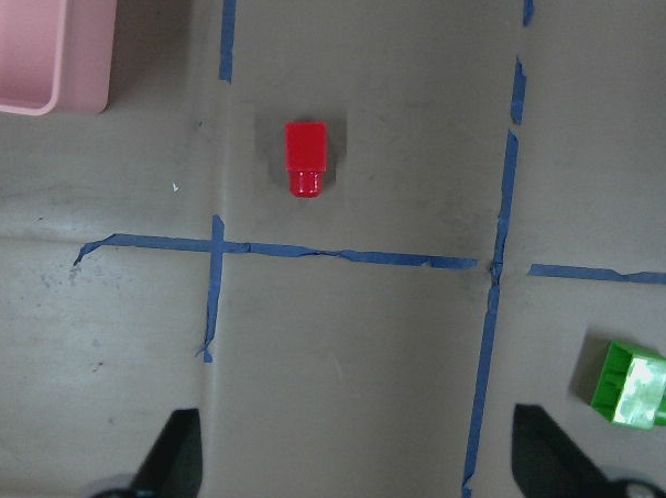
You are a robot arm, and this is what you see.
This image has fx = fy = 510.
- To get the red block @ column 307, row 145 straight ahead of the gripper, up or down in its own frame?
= up
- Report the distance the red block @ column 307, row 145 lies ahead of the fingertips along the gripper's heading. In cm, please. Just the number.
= 24.2
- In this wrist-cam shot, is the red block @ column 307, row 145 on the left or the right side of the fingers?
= left
